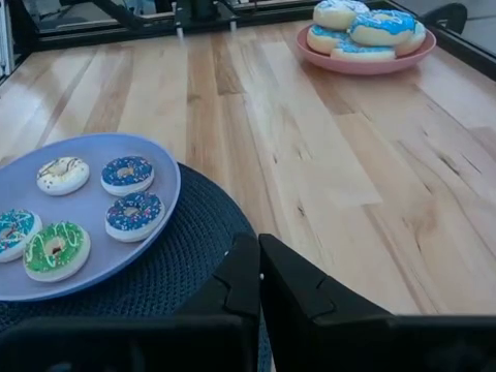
In camera depth, does carrying the green donut near (x=57, y=248) to the pink plate near (x=349, y=67) take it farther from the lens or closer to the lens? Farther.
The green donut near (x=57, y=248) is where the pink plate near (x=349, y=67) has to end up. Which way does it move, left or right? Left.
In the wrist camera image, does the cream-white donut near (x=62, y=176) need to be moved right or left to be at the pink plate near (x=349, y=67)? Right.
Would the gripper, opening to 0.09 meters, be too small for the cream-white donut near (x=62, y=176)? No.
Looking at the picture, is the green donut near (x=57, y=248) down or up from the pink plate near (x=349, y=67)? Just say which. Down.
